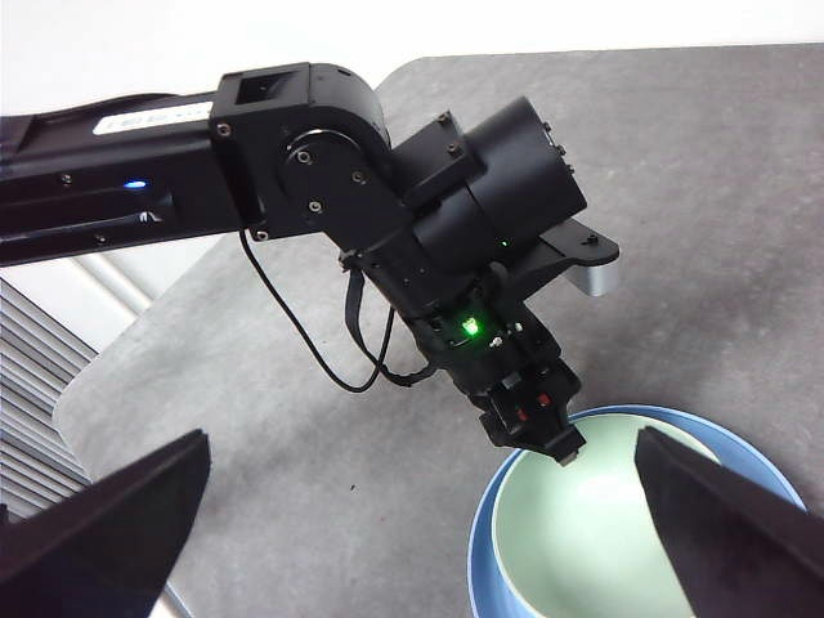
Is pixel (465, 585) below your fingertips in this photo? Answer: yes
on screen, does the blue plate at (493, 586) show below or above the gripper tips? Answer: below
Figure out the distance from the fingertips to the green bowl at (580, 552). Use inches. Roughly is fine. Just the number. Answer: 11
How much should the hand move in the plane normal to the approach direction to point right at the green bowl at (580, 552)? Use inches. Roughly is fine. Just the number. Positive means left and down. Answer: -4, 8
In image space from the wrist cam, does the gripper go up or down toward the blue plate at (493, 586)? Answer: down
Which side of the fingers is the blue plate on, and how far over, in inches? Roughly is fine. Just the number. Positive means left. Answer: -2
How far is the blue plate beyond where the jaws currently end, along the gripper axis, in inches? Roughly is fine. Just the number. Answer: 7
